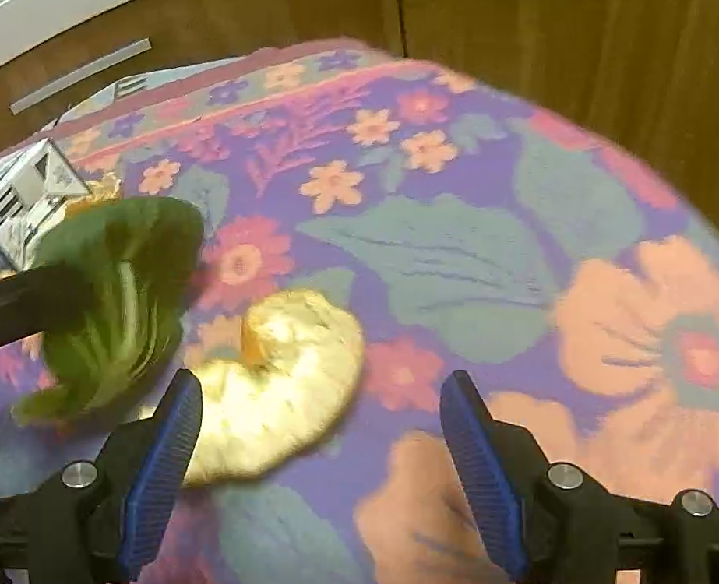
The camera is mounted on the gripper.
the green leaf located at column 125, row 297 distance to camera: 14.5 cm
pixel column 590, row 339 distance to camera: 15.7 cm
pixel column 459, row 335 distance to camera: 16.7 cm
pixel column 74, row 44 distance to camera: 31.2 cm
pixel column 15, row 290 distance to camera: 11.0 cm
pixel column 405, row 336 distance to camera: 17.0 cm
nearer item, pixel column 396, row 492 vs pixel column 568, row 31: Pixel column 396, row 492
